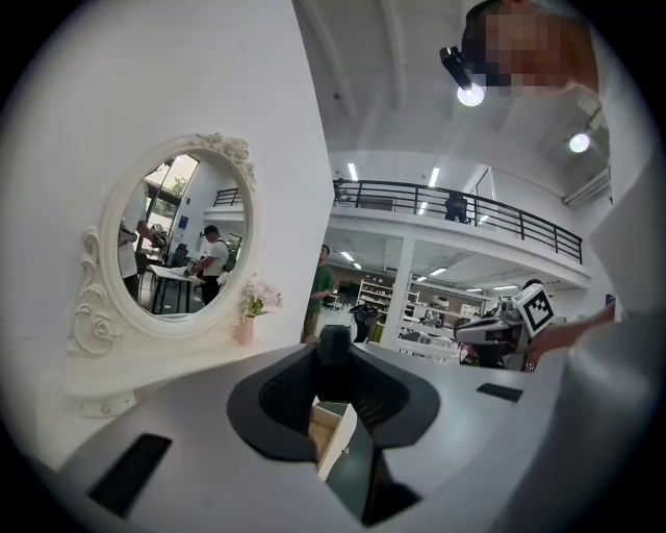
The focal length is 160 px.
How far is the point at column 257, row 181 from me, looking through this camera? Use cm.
That's 56.4 cm.
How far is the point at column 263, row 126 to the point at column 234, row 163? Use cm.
Around 23.7 cm, point to point.
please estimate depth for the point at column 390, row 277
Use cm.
Looks like 485.4 cm.
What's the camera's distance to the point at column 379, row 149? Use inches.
Its depth is about 145.8 in.
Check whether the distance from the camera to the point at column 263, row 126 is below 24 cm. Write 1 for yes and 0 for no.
0
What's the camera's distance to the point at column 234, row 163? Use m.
0.448 m.
